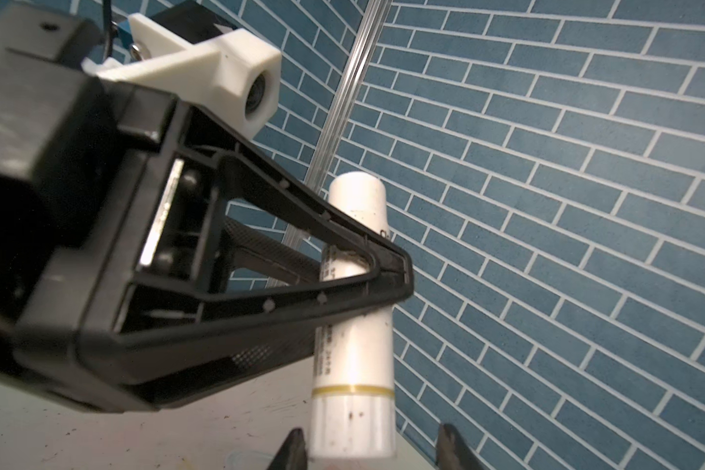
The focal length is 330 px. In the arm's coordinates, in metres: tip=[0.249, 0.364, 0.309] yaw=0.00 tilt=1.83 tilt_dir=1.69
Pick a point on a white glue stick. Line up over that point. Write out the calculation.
White glue stick: at (354, 380)
Going straight down, the gripper lands at: (363, 443)
Gap right in the image ~ -0.010 m
Gap up in the image ~ -0.002 m
Image right, in the arm's axes = (cos(yaw), sin(yaw)) = (cos(0.00), sin(0.00)) = (1.000, 0.000)
Image up, in the arm's axes = (-sin(yaw), cos(yaw)) = (0.000, 1.000)
Move = gap right * image right + gap up * image up = -0.010 * (1.000, 0.000) + (-0.002) * (0.000, 1.000) = (-0.010, -0.002) m
Target = tip + move = (0.249, 0.364) + (-0.010, -0.002) = (0.239, 0.362) m
Distance to move = sqrt((-0.010)**2 + (-0.002)**2) = 0.010 m
Lined up before the move (within 0.02 m)? 0.010 < 0.02, so yes
